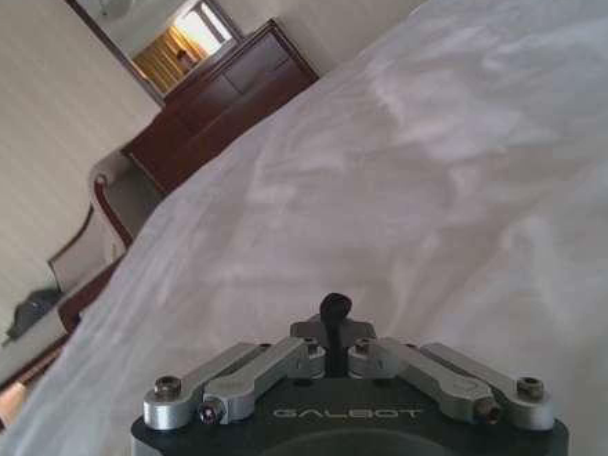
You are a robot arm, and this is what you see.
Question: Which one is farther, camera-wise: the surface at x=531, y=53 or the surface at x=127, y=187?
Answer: the surface at x=127, y=187

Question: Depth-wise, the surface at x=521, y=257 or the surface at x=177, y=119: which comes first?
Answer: the surface at x=521, y=257

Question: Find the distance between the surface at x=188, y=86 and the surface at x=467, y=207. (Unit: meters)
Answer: ~2.87 meters

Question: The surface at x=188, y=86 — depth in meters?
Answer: ~3.05 meters

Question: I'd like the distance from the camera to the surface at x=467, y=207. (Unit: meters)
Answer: ~0.40 meters

